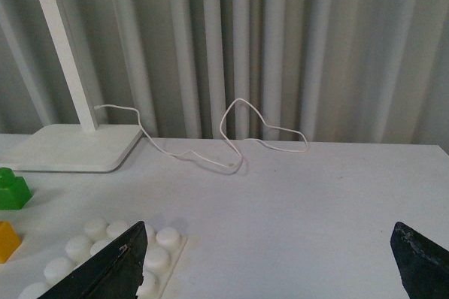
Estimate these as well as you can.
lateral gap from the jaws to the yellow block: 281 millimetres to the left
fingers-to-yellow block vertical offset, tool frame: 187 millimetres down
